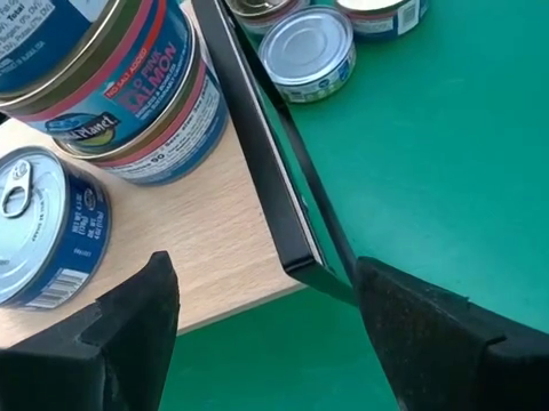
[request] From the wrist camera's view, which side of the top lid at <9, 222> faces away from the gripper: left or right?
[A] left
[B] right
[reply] [A] left
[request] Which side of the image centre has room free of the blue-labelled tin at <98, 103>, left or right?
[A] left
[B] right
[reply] [B] right
